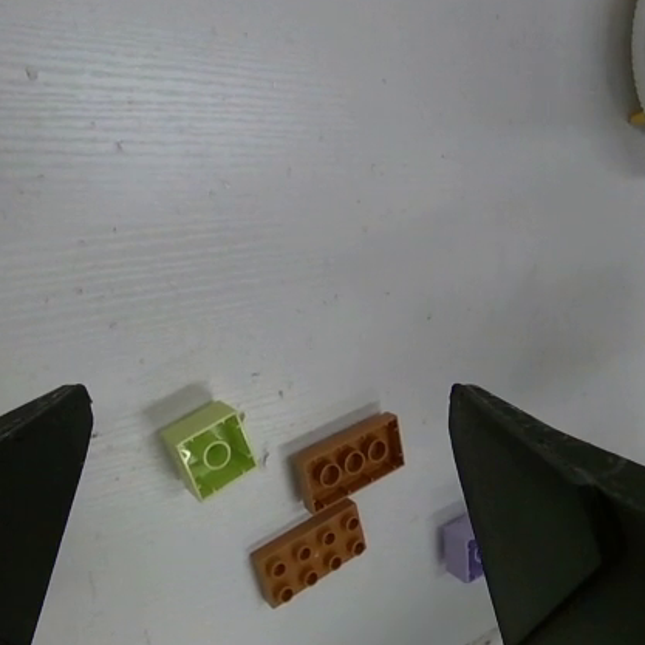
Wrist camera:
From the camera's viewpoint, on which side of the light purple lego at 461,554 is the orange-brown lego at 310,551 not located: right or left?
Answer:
right
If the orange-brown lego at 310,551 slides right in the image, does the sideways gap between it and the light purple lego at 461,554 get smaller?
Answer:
yes
